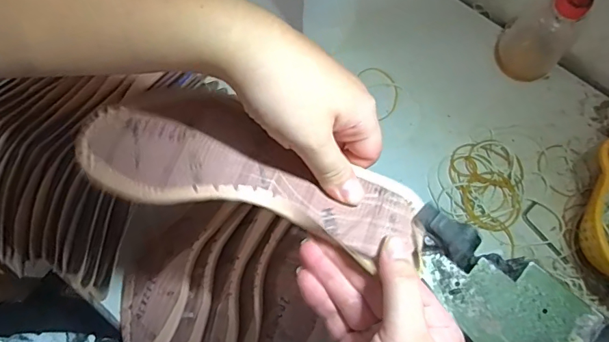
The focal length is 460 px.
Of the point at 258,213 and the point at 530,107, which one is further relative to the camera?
the point at 530,107

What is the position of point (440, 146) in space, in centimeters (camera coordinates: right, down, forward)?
(14.8, -2.7, 49.7)

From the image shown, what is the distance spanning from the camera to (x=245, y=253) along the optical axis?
42.8cm

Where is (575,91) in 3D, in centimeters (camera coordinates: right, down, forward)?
(30.5, -9.0, 51.4)

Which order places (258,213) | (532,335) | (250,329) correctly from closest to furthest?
1. (532,335)
2. (250,329)
3. (258,213)

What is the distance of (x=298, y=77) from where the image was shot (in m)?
0.24

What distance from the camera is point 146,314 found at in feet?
1.39

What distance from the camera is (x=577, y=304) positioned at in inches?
10.86

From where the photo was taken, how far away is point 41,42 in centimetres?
22.9

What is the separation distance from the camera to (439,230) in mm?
275

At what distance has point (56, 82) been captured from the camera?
437 mm

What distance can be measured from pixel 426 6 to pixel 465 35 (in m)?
0.06

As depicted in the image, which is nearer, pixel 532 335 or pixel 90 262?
pixel 532 335

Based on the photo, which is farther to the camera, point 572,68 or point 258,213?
point 572,68

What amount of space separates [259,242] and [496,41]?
358 millimetres

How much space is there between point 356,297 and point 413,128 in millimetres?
273

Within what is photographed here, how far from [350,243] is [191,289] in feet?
0.67

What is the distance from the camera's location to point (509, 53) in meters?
0.50

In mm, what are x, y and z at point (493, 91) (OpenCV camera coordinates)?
(214, -90, 516)

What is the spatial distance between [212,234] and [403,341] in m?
0.24

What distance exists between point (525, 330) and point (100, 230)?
0.36m

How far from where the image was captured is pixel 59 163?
434mm

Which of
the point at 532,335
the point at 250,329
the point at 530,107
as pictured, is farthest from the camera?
the point at 530,107
